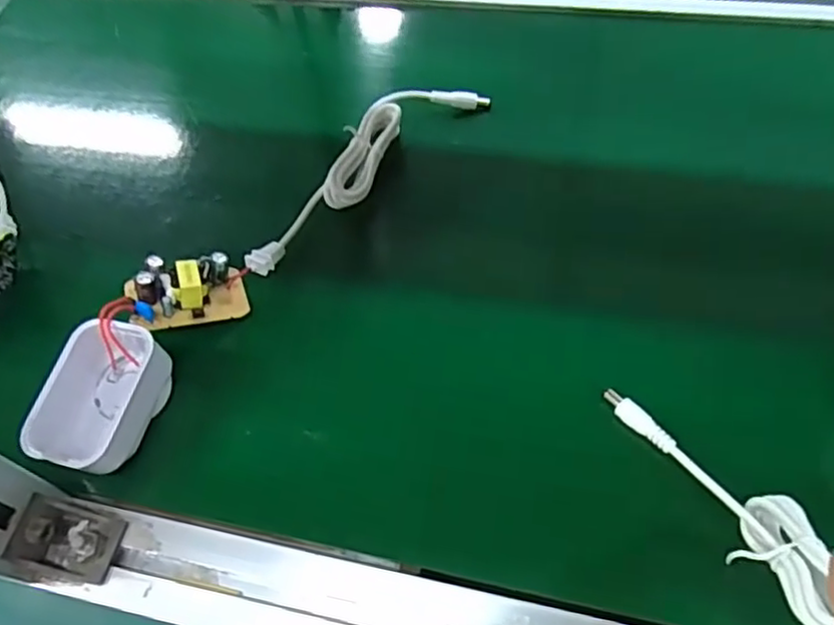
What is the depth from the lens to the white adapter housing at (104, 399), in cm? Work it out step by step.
Opposite edges: (141, 326), (65, 467)
Real size across the line of sight ≈ 7.8 cm
Size in pixels = √((141 − 65)² + (467 − 326)²) = 160 px
Focal length ≈ 660 px
Depth = focal length × real size / size in pixels = 660 × 7.8 / 160 = 32.2 cm
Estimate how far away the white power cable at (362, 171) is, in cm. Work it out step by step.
Opposite edges: (241, 272), (477, 93)
Real size across the line of sight ≈ 18.2 cm
Size in pixels = √((477 − 241)² + (272 − 93)²) = 296 px
Depth = focal length × real size / size in pixels = 660 × 18.2 / 296 = 40.6 cm
